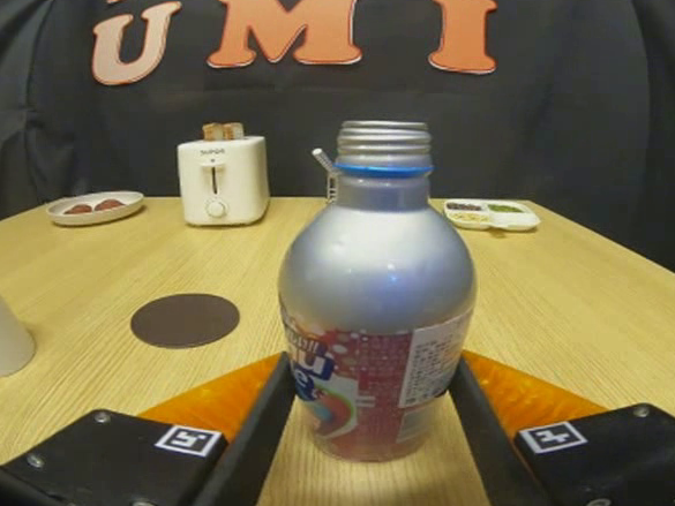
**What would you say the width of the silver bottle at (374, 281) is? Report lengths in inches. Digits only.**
2.5

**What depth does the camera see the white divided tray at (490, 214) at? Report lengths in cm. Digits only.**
58.0

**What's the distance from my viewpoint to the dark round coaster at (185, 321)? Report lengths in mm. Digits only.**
283

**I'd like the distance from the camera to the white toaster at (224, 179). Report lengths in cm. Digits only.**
52.8

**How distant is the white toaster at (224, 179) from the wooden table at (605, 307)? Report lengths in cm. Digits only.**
52.7

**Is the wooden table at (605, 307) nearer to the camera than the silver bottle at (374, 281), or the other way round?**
silver bottle

